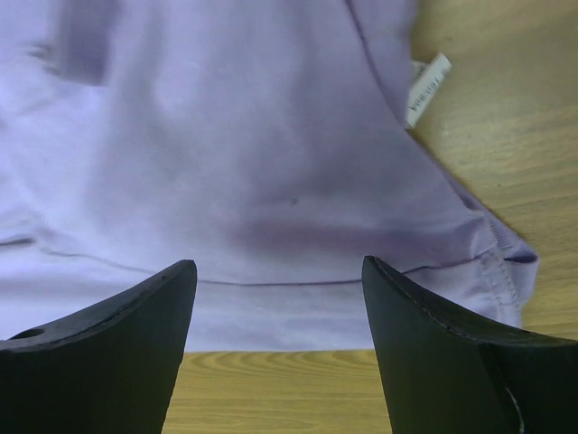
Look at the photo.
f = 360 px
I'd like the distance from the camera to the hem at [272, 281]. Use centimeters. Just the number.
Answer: 19
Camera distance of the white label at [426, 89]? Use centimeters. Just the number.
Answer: 13
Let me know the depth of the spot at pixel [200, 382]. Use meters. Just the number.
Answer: 0.27
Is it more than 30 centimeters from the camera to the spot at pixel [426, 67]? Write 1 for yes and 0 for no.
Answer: 0
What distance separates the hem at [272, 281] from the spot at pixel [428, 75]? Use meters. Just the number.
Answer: 0.12
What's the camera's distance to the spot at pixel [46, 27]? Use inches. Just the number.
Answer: 6
